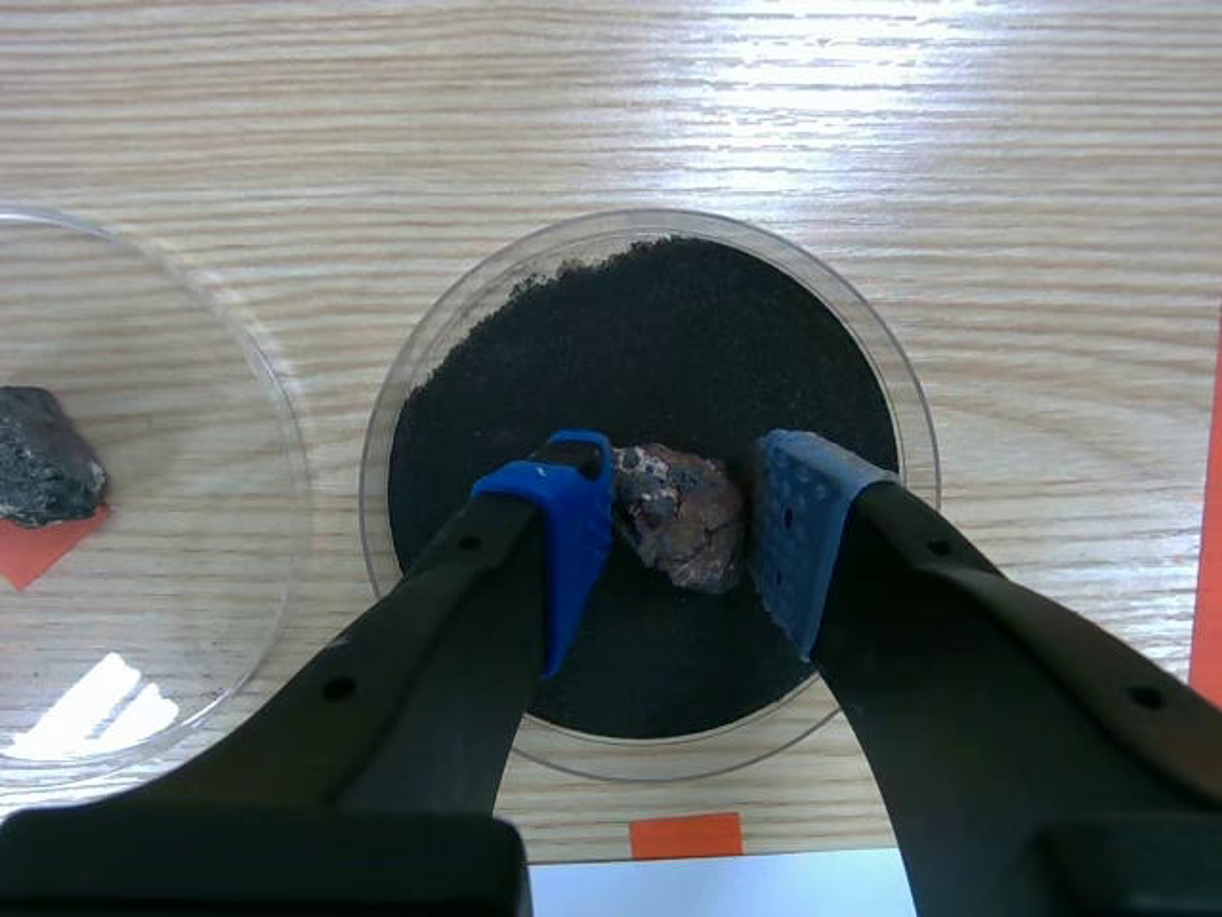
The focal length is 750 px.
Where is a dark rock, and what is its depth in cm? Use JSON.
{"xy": [44, 461], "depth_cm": 10.8}
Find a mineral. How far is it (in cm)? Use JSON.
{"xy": [682, 518], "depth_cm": 13.9}
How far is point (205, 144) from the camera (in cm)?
12.1
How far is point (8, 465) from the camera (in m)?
0.108
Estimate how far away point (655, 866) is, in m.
0.138
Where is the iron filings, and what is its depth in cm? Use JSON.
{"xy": [632, 352], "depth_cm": 12.5}
